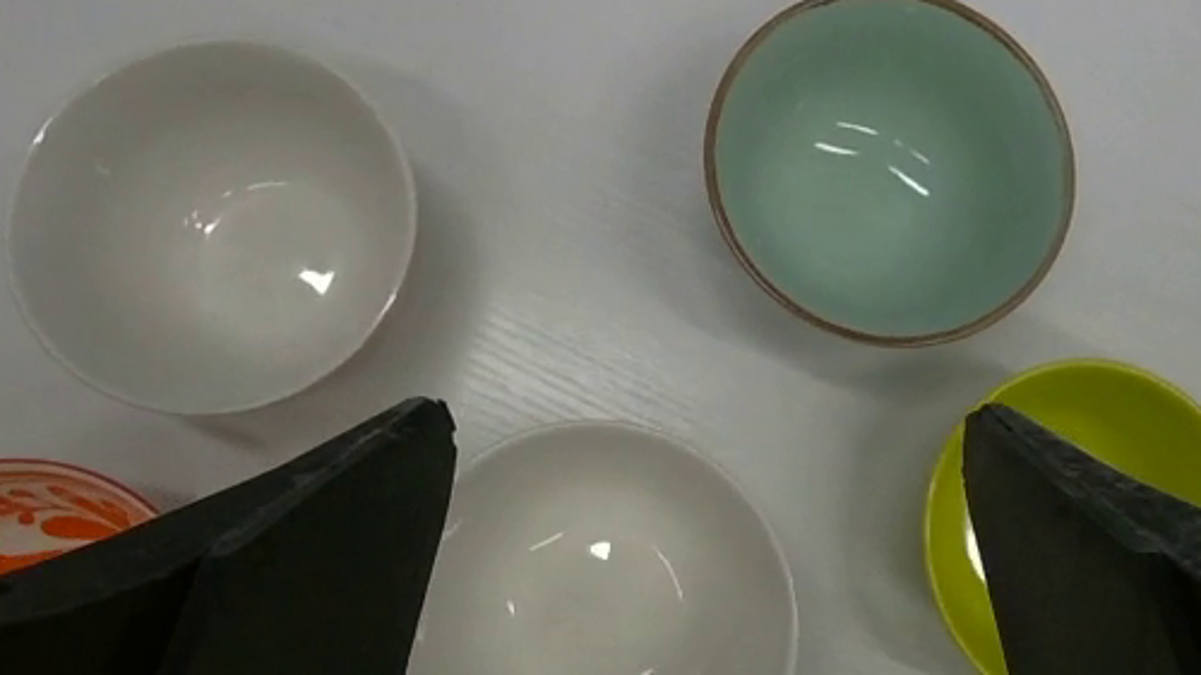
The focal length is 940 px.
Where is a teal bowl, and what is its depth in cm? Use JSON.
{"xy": [892, 166], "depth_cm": 34.1}
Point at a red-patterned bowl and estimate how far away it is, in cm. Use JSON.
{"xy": [39, 515], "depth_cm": 28.1}
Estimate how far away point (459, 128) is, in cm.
34.9
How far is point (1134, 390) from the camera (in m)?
0.313
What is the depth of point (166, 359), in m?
0.295
